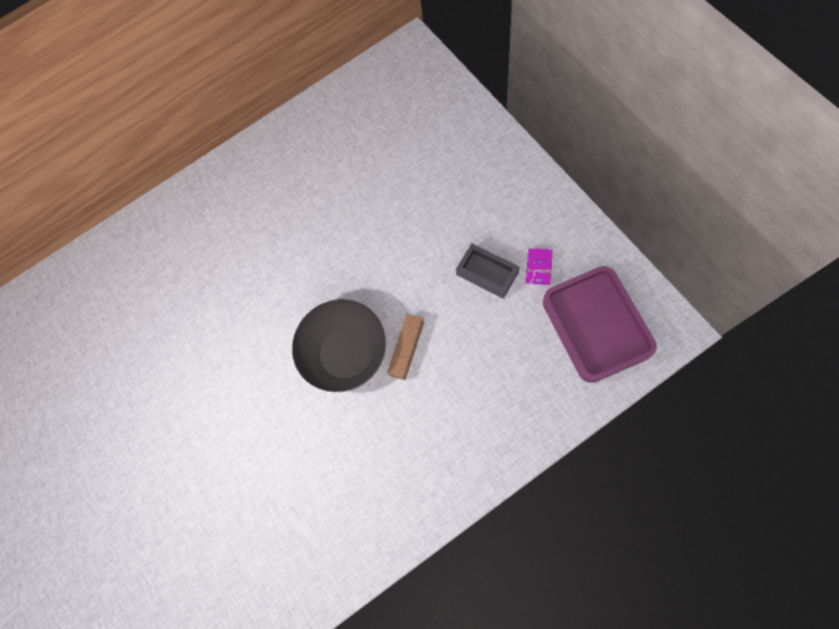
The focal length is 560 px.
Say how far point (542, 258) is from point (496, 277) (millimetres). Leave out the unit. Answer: 86
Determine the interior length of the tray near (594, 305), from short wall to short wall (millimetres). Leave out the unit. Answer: 154
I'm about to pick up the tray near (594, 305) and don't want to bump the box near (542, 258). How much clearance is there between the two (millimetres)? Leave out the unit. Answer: 11
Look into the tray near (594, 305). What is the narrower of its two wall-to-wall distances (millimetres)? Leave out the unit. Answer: 113
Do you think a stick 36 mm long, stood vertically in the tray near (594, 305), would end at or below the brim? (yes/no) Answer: No.
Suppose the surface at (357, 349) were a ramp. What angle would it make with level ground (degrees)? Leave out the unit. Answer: 0
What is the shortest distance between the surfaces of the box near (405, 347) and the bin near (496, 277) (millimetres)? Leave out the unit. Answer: 105
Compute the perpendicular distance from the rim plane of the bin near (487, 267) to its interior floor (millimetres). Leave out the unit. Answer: 20
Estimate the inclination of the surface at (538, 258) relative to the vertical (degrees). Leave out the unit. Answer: 90
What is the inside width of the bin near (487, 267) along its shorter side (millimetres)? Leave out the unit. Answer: 39
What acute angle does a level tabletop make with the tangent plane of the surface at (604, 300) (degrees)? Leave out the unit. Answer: 0
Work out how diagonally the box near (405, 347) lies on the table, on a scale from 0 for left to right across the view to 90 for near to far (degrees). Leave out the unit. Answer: 72
